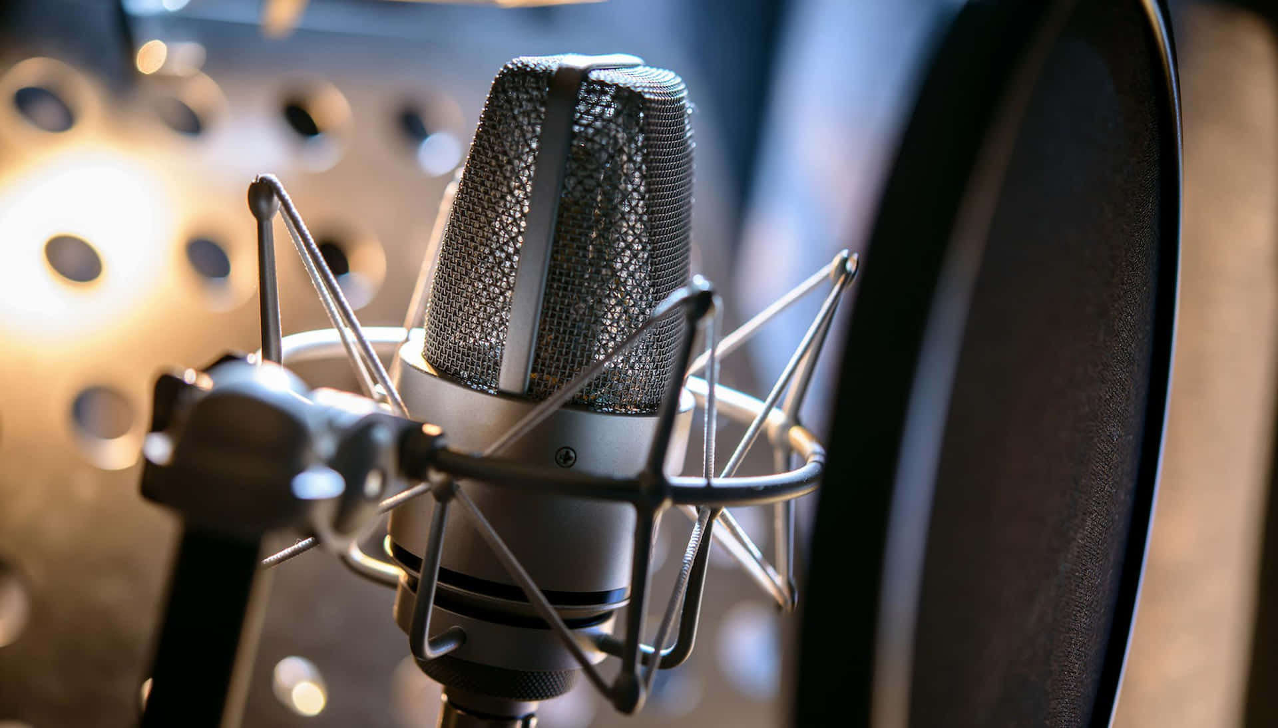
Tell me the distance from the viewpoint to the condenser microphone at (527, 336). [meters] 0.36 m
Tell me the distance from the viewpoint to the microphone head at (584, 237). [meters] 0.37 m
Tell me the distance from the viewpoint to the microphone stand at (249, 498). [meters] 0.30 m
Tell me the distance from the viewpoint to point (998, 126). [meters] 0.28 m
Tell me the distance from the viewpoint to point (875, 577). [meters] 0.27 m
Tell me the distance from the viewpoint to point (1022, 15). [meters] 0.28 m
